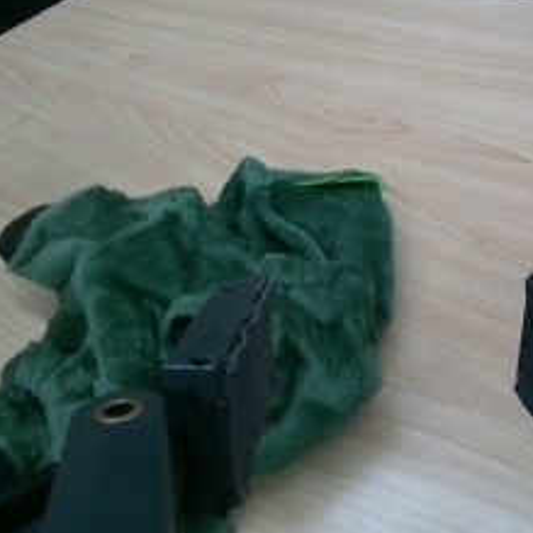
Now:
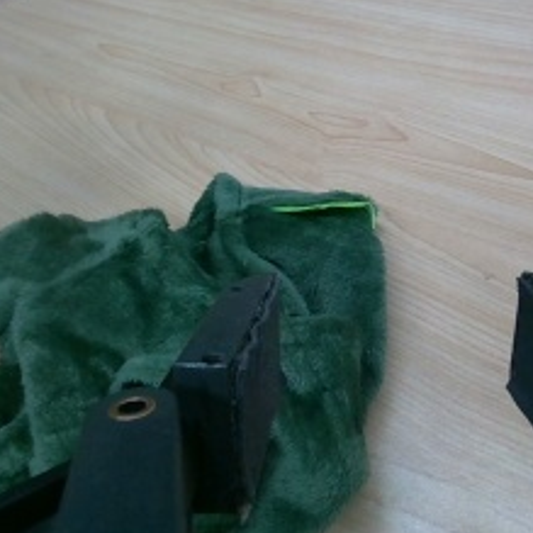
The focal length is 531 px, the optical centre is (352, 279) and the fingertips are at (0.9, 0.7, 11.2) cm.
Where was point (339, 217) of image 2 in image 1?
[353, 189]
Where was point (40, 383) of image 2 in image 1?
[103, 316]
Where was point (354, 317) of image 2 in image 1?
[367, 265]
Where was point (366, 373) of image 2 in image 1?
[378, 310]
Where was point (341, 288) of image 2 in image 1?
[356, 245]
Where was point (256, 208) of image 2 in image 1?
[281, 182]
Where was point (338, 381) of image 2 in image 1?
[356, 307]
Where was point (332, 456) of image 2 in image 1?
[352, 362]
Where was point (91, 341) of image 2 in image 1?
[142, 288]
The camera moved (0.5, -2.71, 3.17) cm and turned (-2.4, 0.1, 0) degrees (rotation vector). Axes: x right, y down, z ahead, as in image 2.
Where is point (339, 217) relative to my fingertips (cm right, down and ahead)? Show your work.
In image 1: (353, 189)
Lens distortion: small
With the camera's turn undone = (353, 189) rotated by (2.4, -0.1, 0) degrees = (352, 166)
Disparity in y = 166 − 217 = -51 px
Pixels from centre = 166 − 279 = -113 px
Depth = (focal length × move down − pixels from centre × move ahead) / disparity = (531 × (-2.71) − (-113) × 3.17) / (-51) = (-1439.01 − (-358.21)) / (-51) = -1080.8 / (-51) = 21.2 cm
Right of the camera = (x − centre x) × depth / focal length = (339 − 352) × 21.2 / 531 = -0.5 cm
Down from the camera = (y − centre y) × depth / focal length = (217 − 279) × 21.2 / 531 = -2.5 cm
Offset = (right, down, depth) − fingertips = (-0.5, -2.5, 21.2) − (0.9, 0.7, 11.2) = (-1.4, -3.2, 10.0) cm
Between the fingers? no
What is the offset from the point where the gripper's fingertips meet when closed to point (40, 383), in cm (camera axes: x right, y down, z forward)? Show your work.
In image 1: (103, 316)
Lens distortion: small
With the camera's turn undone = (103, 316) rotated by (2.4, -0.1, 0) degrees = (102, 294)
Disparity in y = 294 − 383 = -89 px
Pixels from centre = 294 − 279 = 15 px
Depth = (focal length × move down − pixels from centre × move ahead) / disparity = (531 × (-2.71) − 15 × 3.17) / (-89) = (-1439.01 − 47.55) / (-89) = -1486.56 / (-89) = 16.7 cm
Right of the camera = (x − centre x) × depth / focal length = (40 − 352) × 16.7 / 531 = -9.8 cm
Down from the camera = (y − centre y) × depth / focal length = (383 − 279) × 16.7 / 531 = 3.3 cm
Offset = (right, down, depth) − fingertips = (-9.8, 3.3, 16.7) − (0.9, 0.7, 11.2) = (-10.7, 2.6, 5.5) cm
Between the fingers? no
